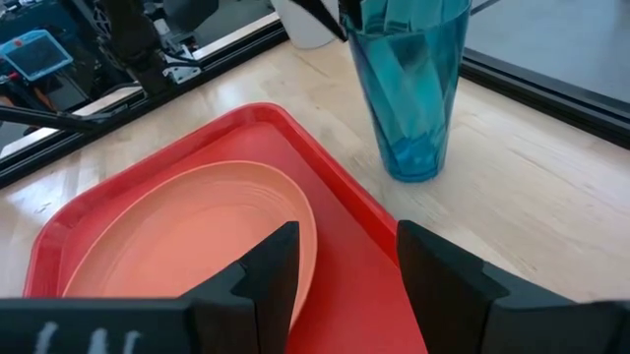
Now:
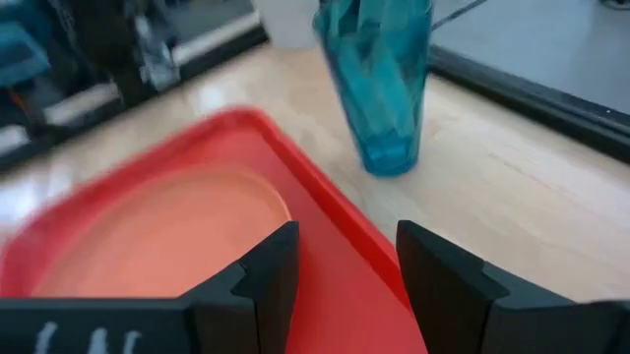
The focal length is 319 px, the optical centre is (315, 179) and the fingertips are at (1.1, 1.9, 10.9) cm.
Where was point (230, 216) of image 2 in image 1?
[250, 209]
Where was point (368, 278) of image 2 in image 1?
[386, 269]
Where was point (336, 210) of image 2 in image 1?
[355, 202]
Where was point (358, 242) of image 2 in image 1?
[375, 233]
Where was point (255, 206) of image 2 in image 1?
[274, 198]
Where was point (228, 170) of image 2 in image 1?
[248, 164]
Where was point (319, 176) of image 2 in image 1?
[337, 168]
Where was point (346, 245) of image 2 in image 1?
[364, 235]
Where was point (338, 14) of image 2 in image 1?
[368, 12]
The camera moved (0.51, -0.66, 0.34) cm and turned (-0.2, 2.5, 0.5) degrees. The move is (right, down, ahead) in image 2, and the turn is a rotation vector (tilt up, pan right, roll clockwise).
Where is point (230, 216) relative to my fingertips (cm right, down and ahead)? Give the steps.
In image 1: (250, 209)
Lens distortion: small
Corrected for the turn = (250, 209) rotated by (0.2, -2.5, -0.5) degrees = (236, 209)
Shift in y = 209 - 216 = -7 px, too small to triangulate
Depth ≈ 32.7 cm
Right of the camera = (x - centre x) · depth / focal length = (230 - 315) · 32.7 / 319 = -8.7 cm
Down from the camera = (y - centre y) · depth / focal length = (216 - 179) · 32.7 / 319 = 3.8 cm
Offset = (right, down, depth) - fingertips = (-8.7, 3.8, 32.7) - (1.1, 1.9, 10.9) = (-9.8, 1.9, 21.8) cm
Is that point where the fingertips would close? no
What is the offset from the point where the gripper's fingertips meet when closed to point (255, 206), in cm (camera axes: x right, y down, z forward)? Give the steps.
In image 1: (274, 198)
Lens distortion: small
Corrected for the turn = (274, 198) rotated by (0.2, -2.5, -0.5) degrees = (260, 197)
Shift in y = 197 - 206 = -9 px, too small to triangulate
Depth ≈ 32.2 cm
Right of the camera = (x - centre x) · depth / focal length = (255 - 315) · 32.2 / 319 = -6.1 cm
Down from the camera = (y - centre y) · depth / focal length = (206 - 179) · 32.2 / 319 = 2.7 cm
Offset = (right, down, depth) - fingertips = (-6.1, 2.7, 32.2) - (1.1, 1.9, 10.9) = (-7.2, 0.8, 21.3) cm
Is that point where the fingertips would close? no
